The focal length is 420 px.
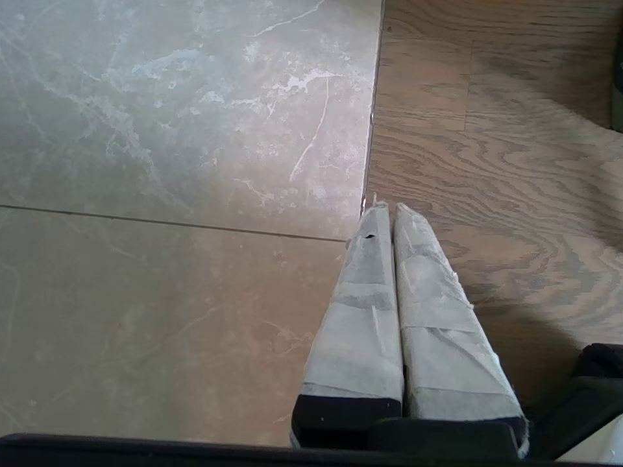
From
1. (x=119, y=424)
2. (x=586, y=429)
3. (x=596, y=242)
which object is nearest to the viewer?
(x=586, y=429)

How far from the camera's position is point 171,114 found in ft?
2.009

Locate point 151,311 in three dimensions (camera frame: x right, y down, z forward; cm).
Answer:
(-22.2, 11.0, 60.9)

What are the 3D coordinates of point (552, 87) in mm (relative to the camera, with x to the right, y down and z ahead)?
(340, -207, 557)

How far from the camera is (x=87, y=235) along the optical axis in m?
0.623

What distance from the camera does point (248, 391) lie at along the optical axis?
23.27 inches

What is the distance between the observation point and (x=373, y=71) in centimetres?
58.5

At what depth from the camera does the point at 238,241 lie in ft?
1.963

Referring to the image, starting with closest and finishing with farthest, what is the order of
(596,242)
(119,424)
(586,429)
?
(586,429) < (596,242) < (119,424)

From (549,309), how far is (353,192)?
1.059 ft

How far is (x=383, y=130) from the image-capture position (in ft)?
1.912

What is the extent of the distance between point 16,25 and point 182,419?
61.0 cm

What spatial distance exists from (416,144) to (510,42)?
19.6 cm

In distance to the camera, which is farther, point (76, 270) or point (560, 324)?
point (76, 270)

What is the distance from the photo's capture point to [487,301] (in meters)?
0.565

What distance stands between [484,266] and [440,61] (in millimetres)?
296

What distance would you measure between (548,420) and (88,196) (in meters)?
0.645

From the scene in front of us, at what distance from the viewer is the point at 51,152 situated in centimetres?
63.1

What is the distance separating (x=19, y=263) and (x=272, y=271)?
368 mm

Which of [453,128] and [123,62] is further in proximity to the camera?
[123,62]

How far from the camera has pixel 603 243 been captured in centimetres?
54.8

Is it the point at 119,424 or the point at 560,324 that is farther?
the point at 119,424

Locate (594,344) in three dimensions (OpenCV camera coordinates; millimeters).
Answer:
(377, 147, 516)
